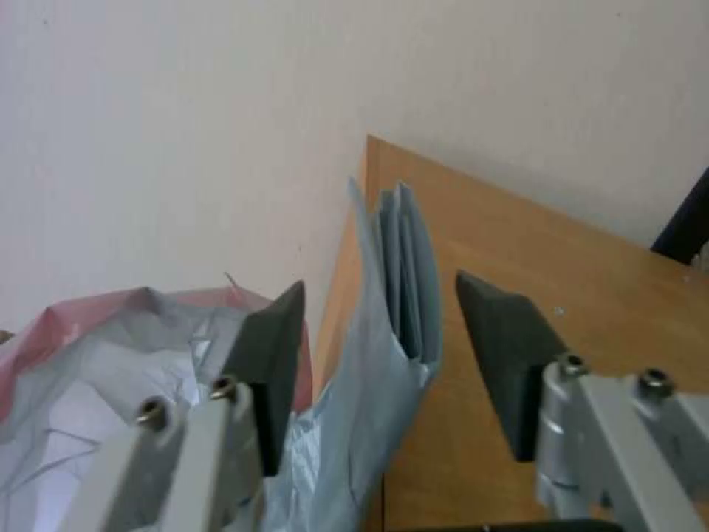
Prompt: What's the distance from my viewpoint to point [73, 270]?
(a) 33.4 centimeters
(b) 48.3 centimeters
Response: (b)

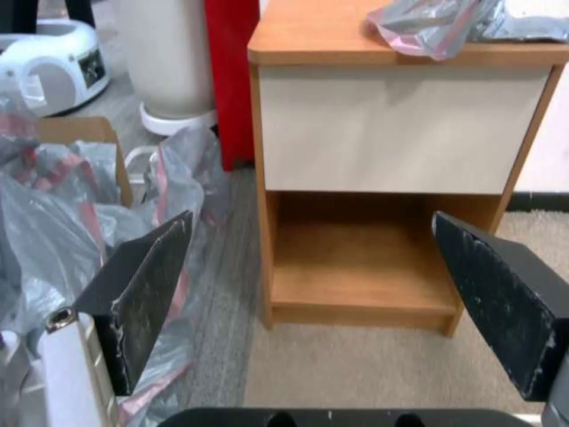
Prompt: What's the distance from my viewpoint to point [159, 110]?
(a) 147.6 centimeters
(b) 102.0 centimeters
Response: (b)

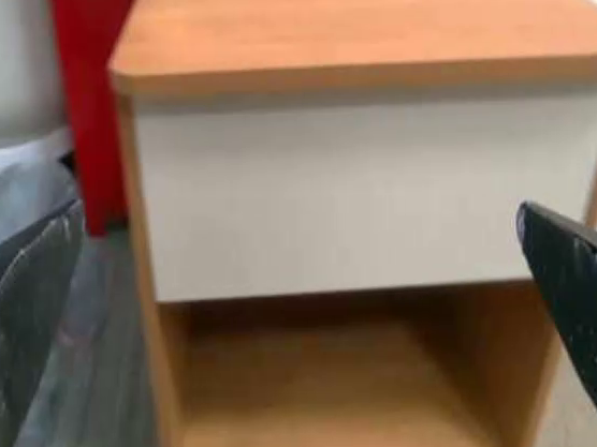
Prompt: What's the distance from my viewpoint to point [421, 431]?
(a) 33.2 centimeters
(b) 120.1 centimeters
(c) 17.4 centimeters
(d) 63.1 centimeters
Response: (d)

